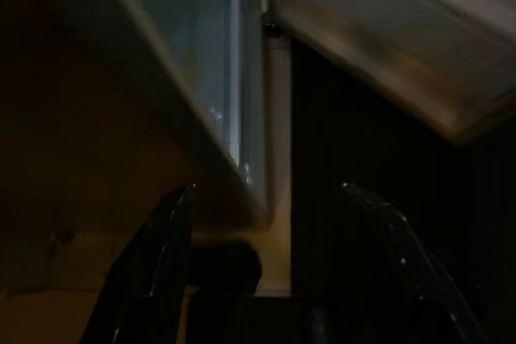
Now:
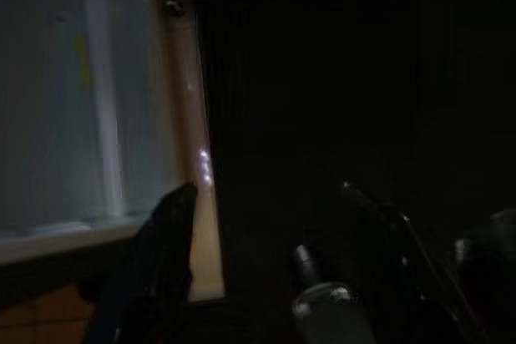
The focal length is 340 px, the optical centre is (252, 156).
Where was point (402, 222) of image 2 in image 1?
on the gripper
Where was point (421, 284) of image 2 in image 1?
on the gripper
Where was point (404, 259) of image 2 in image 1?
on the gripper
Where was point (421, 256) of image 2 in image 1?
on the gripper
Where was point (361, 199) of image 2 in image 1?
on the gripper
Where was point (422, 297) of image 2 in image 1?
on the gripper
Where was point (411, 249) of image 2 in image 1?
on the gripper
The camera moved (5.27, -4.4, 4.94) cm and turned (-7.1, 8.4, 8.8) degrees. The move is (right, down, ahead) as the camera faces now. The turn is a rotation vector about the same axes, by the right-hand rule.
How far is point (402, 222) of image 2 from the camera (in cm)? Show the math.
Match in image 1: it moves with the camera, so can't triangulate
Estimated depth ≈ 8.0 cm
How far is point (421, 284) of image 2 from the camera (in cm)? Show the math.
Match in image 1: it moves with the camera, so can't triangulate
Estimated depth ≈ 6.7 cm
